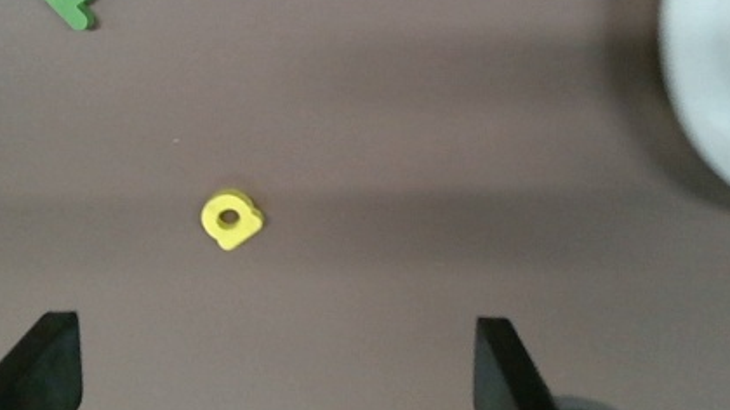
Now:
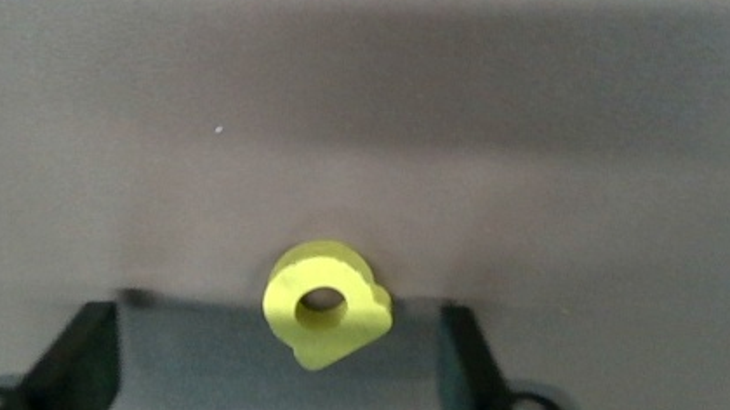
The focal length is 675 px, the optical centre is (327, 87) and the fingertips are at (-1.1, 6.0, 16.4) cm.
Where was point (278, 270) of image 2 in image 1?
[207, 202]
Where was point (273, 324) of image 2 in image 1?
[207, 228]
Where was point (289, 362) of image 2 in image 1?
[215, 245]
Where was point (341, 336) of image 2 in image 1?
[239, 232]
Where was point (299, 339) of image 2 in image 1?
[220, 235]
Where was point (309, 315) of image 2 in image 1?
[223, 223]
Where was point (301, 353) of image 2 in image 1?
[221, 242]
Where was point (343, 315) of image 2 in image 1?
[238, 222]
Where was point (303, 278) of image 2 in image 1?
[218, 206]
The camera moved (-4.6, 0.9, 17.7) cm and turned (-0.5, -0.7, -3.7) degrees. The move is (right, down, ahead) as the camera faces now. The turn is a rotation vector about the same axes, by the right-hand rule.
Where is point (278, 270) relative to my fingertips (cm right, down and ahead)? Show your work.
Match in image 1: (207, 202)
Lens distortion: small
Corrected for the turn = (207, 202) rotated by (0.5, 0.7, 3.7) degrees = (209, 188)
Shift in y = 188 − 270 = -82 px
Pixels from centre = 188 − 87 = 101 px
Depth = (focal length × move down − pixels from centre × move ahead) ÷ shift = (675 × 0.9 − 101 × 17.7) ÷ (-82) = (607.5 − 1787.7) ÷ (-82) = -1180.2 ÷ (-82) = 14.4 cm
Right of the camera = (x − centre x) × depth ÷ focal length = (278 − 327) × 14.4 ÷ 675 = -1.0 cm
Down from the camera = (y − centre y) × depth ÷ focal length = (270 − 87) × 14.4 ÷ 675 = 3.9 cm
From the fingertips = (right, down, depth) − fingertips = (-1.0, 3.9, 14.4) − (-1.1, 6.0, 16.4) = (0.1, -2.1, -2.0) cm
Would the fingertips close on that exact spot? no
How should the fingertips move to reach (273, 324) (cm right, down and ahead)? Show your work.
Match in image 1: (207, 228)
Lens distortion: small
Corrected for the turn = (207, 228) rotated by (0.5, 0.7, 3.7) degrees = (207, 214)
Shift in y = 214 − 324 = -110 px
Pixels from centre = 214 − 87 = 127 px
Depth = (focal length × move down − pixels from centre × move ahead) ÷ shift = (675 × 0.9 − 127 × 17.7) ÷ (-110) = (607.5 − 2247.9) ÷ (-110) = -1640.4 ÷ (-110) = 14.9 cm
Right of the camera = (x − centre x) × depth ÷ focal length = (273 − 327) × 14.9 ÷ 675 = -1.2 cm
Down from the camera = (y − centre y) × depth ÷ focal length = (324 − 87) × 14.9 ÷ 675 = 5.2 cm
From the fingertips = (right, down, depth) − fingertips = (-1.2, 5.2, 14.9) − (-1.1, 6.0, 16.4) = (-0.1, -0.8, -1.5) cm
Would the fingertips close on that exact spot? yes
